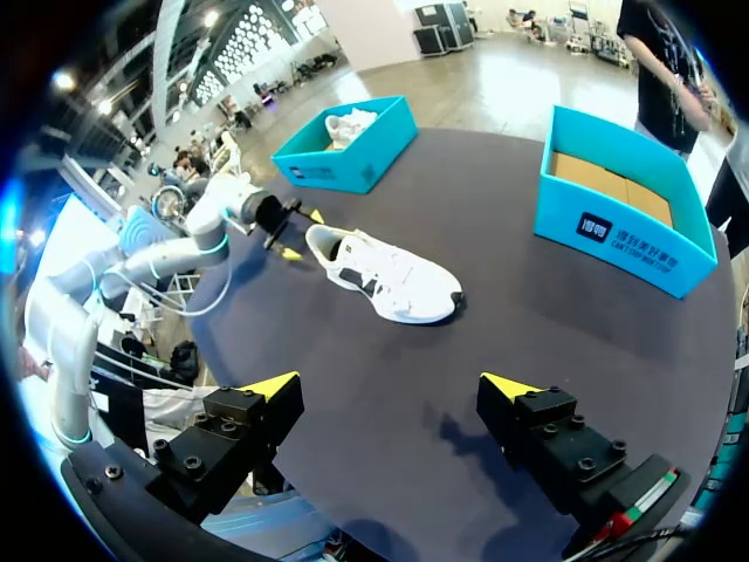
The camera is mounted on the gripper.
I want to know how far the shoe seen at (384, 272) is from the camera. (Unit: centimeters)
37.7 cm from the camera.
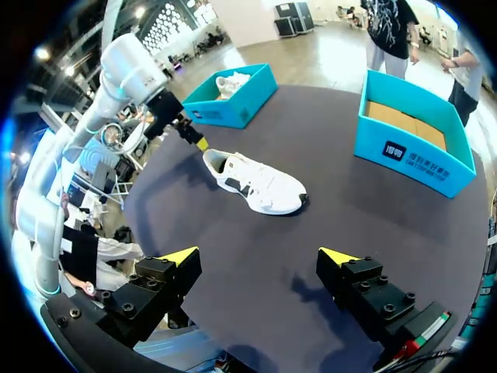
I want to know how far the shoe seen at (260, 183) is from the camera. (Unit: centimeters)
38.1 cm from the camera.
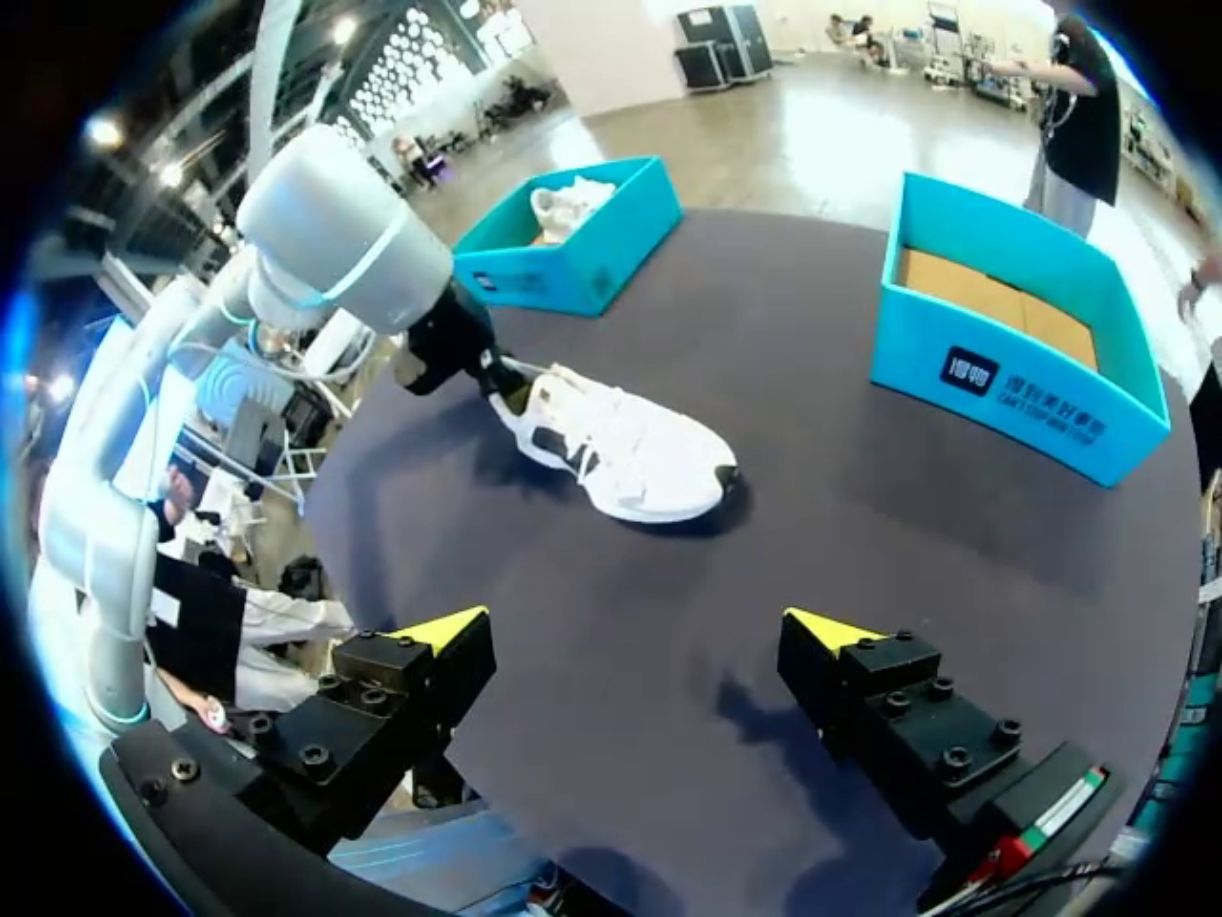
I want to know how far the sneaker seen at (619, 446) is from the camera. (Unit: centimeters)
37.7 cm from the camera.
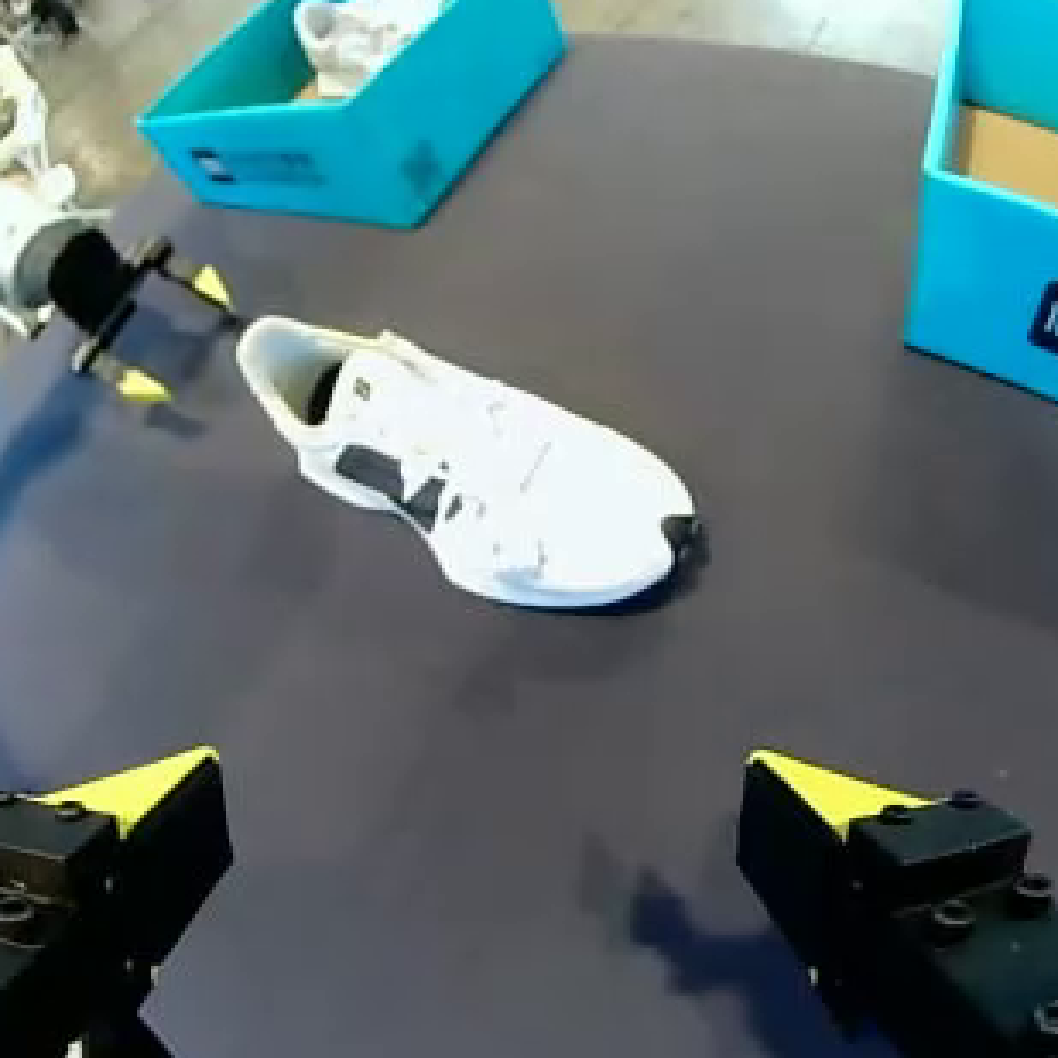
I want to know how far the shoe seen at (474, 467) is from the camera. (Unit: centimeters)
37.9 cm from the camera.
